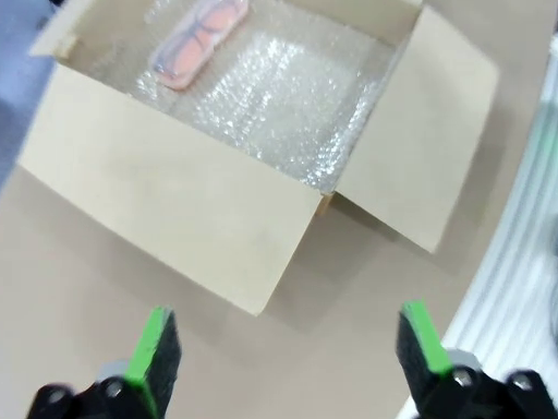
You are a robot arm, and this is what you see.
In camera coordinates, the surface at <199, 418> has a depth of 40 centimeters.
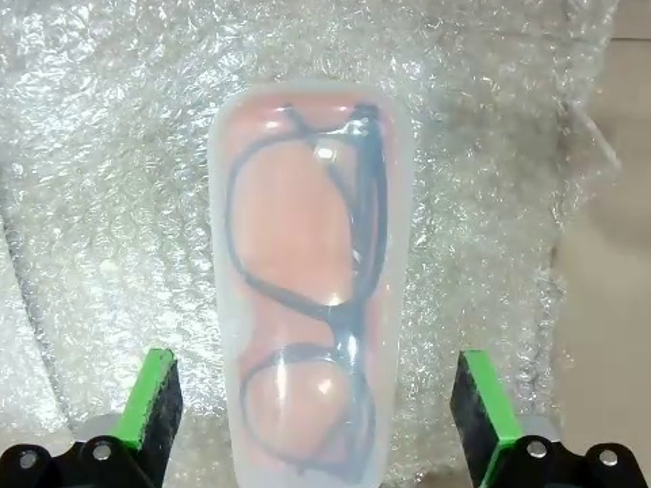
In camera coordinates, the surface at <410, 53> has a depth of 16 centimeters.
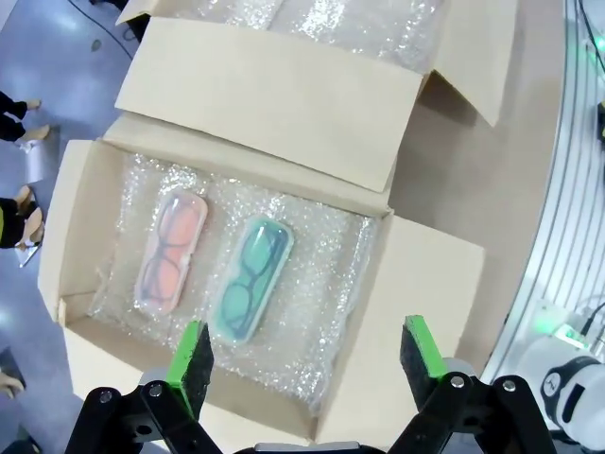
In camera coordinates, the surface at <292, 191> has a depth of 39 centimeters.
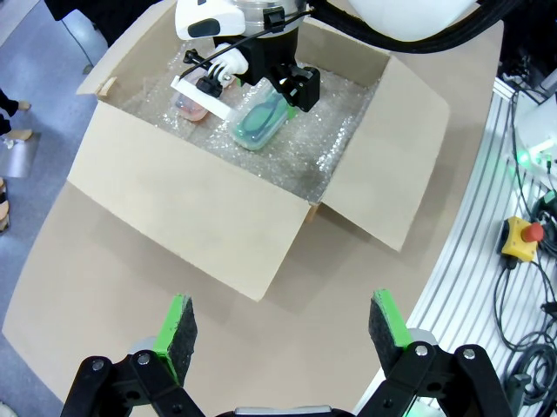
In camera coordinates, the surface at <57, 142> has a depth of 153 centimeters.
